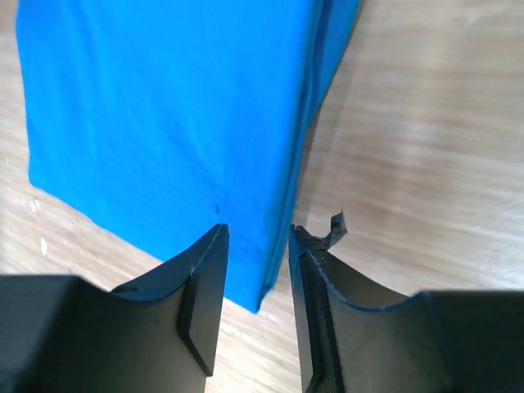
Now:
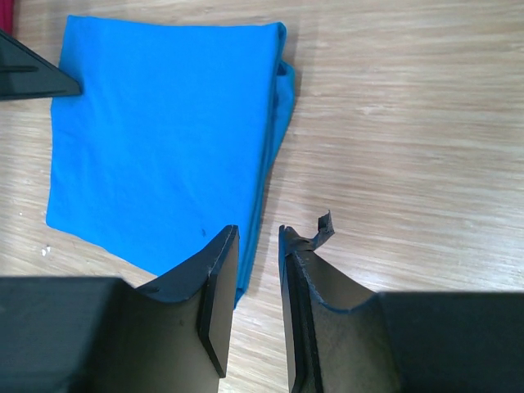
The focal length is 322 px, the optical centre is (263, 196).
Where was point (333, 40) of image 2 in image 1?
out of view
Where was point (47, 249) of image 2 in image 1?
[36, 203]
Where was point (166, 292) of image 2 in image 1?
on the gripper
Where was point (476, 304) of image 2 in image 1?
on the gripper
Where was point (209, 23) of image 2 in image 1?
out of view
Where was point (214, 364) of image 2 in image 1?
on the gripper
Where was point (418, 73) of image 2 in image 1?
out of view
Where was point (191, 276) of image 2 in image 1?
on the gripper
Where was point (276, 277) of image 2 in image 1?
hidden
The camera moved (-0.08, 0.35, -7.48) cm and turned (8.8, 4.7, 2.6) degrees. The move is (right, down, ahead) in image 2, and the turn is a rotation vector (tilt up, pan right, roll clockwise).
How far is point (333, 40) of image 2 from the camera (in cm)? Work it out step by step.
Match in image 1: out of view, so can't triangulate
Depth by eye ≈ 22.9 cm
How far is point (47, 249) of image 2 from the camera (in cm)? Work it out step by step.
Match in image 1: (36, 203)
Lens distortion: small
Corrected for the turn = (36, 203) rotated by (-8.8, -4.7, -2.6) degrees = (-9, 267)
Shift in x = -9 - 47 = -56 px
Pixels from centre = -9 - 263 = -272 px
Depth = (focal length × move right - pixels from centre × move ahead) / shift = (322 × (-0.08) - (-272) × (-7.48)) / (-56) = (-25.76 - 2034.56) / (-56) = -2060.32 / (-56) = 36.8 cm
